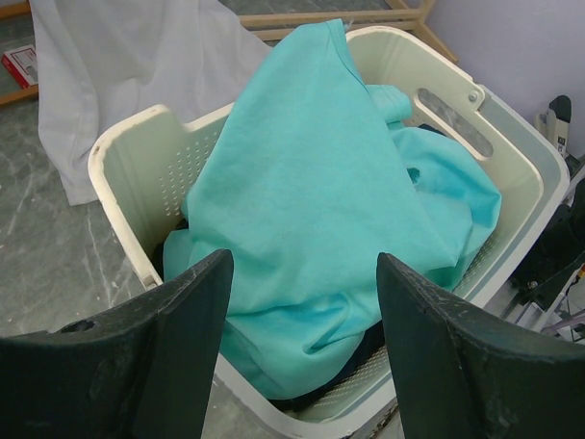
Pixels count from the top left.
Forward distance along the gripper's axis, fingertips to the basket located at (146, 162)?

around 14.8 centimeters

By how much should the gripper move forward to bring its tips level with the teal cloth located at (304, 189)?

around 14.2 centimeters

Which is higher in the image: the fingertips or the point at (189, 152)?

the point at (189, 152)

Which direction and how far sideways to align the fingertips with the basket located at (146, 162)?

left: 13.6 centimeters

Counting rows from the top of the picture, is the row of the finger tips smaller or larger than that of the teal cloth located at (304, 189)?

larger

